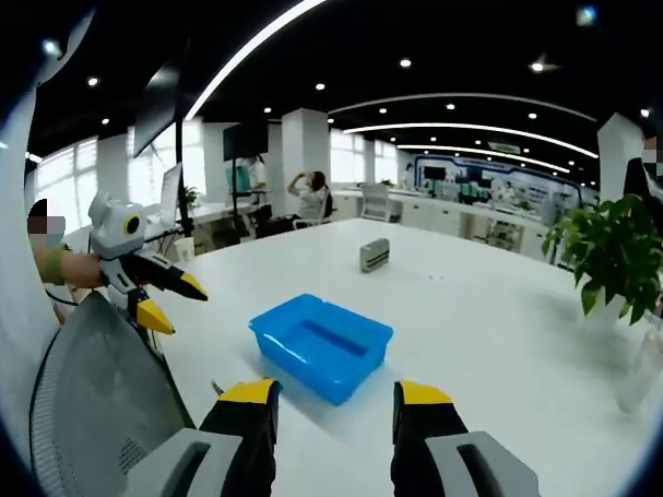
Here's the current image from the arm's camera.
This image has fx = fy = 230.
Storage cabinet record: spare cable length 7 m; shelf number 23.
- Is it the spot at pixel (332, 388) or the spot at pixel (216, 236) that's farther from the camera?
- the spot at pixel (216, 236)
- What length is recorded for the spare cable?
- 7 m
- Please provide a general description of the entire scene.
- The photo shows a bright, open indoor workspace with a dark ceiling and rows of lights, seen through a wide-angle lens. A blue plastic tray and a small grey object rest on a white table, with the yellow-tipped jaws of a gripper in the foreground and another yellow-tipped gripper at the left. A leafy green plant stands at the right, and people, desks and screens are visible in the background.
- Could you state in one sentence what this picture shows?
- The picture shows yellow-tipped gripper jaws in front of a blue tray on a white table in an office-like room.
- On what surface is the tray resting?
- The tray is resting on a white tabletop.
